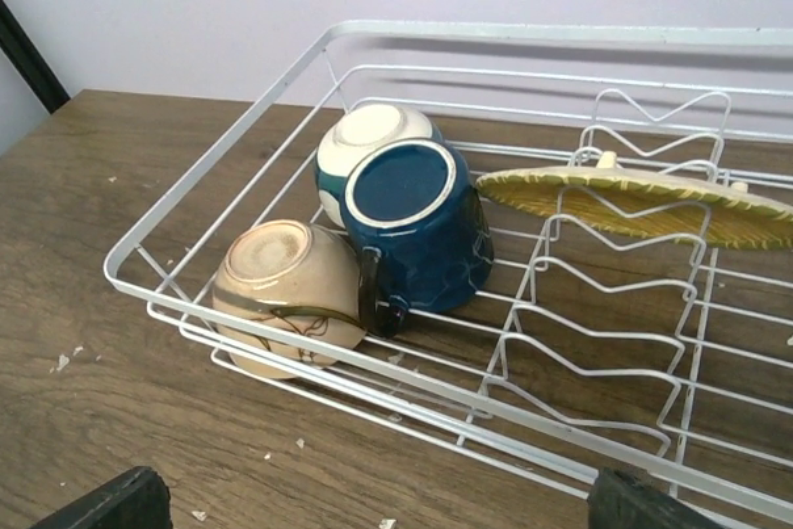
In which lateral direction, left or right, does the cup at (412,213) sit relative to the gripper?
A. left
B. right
B.
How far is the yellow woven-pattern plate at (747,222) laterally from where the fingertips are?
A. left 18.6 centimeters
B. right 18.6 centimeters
B.
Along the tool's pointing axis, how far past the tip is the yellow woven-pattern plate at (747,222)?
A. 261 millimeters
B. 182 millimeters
B.
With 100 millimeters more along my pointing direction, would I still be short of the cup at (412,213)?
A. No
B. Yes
B.
